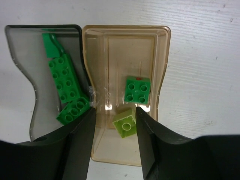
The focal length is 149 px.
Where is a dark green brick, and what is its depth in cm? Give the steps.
Location: (136, 89)
Opposite edges: (136, 103), (139, 77)
Size in pixels = sqrt((139 - 136)**2 + (103 - 77)**2) = 26 px
Actual size ~ 3.5 cm
Depth = focal length * actual size / size in pixels = 149 * 3.5 / 26 = 20.1 cm
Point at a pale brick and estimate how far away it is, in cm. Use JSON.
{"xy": [125, 124], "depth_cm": 21.4}
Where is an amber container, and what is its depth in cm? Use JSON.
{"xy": [120, 56], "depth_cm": 20.5}
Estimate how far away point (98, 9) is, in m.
0.189
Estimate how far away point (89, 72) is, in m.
0.160
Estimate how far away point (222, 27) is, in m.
0.178
